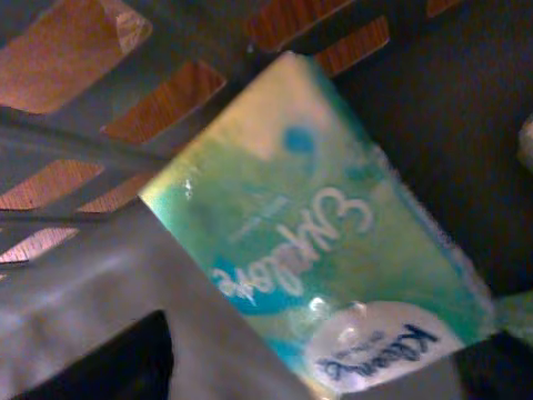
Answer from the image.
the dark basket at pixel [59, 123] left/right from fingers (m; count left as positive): 0.05
